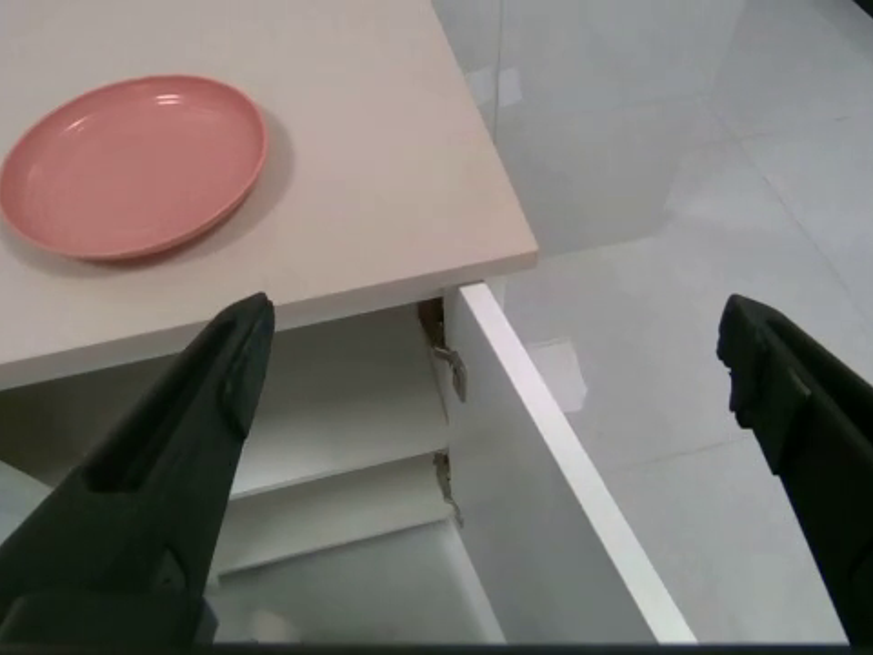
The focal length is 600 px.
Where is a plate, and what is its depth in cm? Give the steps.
Pixel: (131, 170)
Endpoints: (3, 212), (263, 125)
Apparent size = √((263 − 3)² + (212 − 125)²) = 274 px
Real size ≈ 16.7 cm
Distance from the camera = focal length × real size ÷ apparent size = 600 × 16.7 ÷ 274 = 36.6 cm
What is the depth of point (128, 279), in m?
0.344
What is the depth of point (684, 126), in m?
1.157
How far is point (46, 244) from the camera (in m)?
0.355
